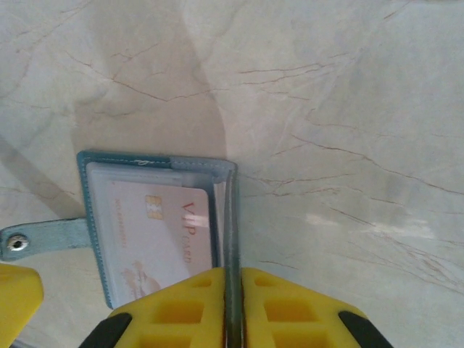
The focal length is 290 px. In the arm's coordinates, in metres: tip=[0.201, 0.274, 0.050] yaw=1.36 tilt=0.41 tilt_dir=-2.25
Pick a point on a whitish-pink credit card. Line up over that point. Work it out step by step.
Whitish-pink credit card: pixel (152, 232)
Going straight down, the gripper lands at: (264, 229)
Error right in the image ≈ -0.050 m
Error up in the image ≈ -0.002 m
Image right, in the arm's axes = (cos(yaw), sin(yaw)) = (cos(1.36), sin(1.36)) = (0.209, 0.978)
Image up, in the arm's axes = (-sin(yaw), cos(yaw)) = (-0.978, 0.209)
Move = error right * image right + error up * image up = -0.050 * (0.209, 0.978) + (-0.002) * (-0.978, 0.209) = (-0.008, -0.049) m
Target = tip + move = (0.201, 0.274) + (-0.008, -0.049) = (0.193, 0.225) m
Distance to move = sqrt((-0.008)^2 + (-0.049)^2) = 0.050 m
Lined up before moving (within 0.02 m)? 0.050 >= 0.02, so no
